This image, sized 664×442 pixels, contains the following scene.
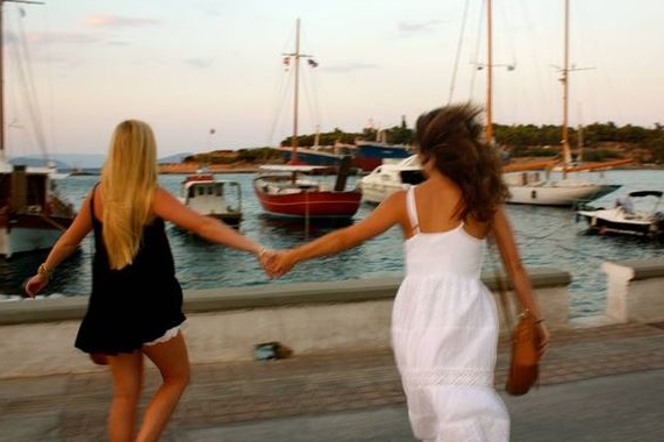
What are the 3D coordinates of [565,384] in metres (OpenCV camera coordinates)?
(1.49, 1.04, 4.69)

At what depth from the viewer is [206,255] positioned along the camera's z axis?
119ft

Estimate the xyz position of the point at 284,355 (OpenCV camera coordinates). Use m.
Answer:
(-0.35, 0.98, 5.40)

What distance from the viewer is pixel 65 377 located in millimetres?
4979

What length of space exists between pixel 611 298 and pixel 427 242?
14.7 feet

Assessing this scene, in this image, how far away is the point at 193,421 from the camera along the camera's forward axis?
4102 millimetres

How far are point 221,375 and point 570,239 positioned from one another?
35650mm

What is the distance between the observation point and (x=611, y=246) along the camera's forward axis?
115ft

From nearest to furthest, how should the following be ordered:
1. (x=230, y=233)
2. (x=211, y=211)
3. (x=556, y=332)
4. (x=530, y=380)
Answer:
(x=530, y=380) → (x=230, y=233) → (x=556, y=332) → (x=211, y=211)

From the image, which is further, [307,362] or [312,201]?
[312,201]

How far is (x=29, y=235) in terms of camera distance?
3461cm

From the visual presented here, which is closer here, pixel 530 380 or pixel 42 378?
pixel 530 380

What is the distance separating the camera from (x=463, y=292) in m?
2.58

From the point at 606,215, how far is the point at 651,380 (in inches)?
1385

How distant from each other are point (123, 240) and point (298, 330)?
263 cm

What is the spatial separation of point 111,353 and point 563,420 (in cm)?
244

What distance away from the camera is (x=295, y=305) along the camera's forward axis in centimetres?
540

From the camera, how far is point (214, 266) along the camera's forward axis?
32.3 metres

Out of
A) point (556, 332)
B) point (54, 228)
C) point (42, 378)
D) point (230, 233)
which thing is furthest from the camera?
point (54, 228)

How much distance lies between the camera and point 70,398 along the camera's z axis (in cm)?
456

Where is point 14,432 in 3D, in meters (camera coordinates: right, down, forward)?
(-1.66, 1.11, 3.93)

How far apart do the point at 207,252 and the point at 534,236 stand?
18309mm

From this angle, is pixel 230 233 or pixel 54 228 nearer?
pixel 230 233
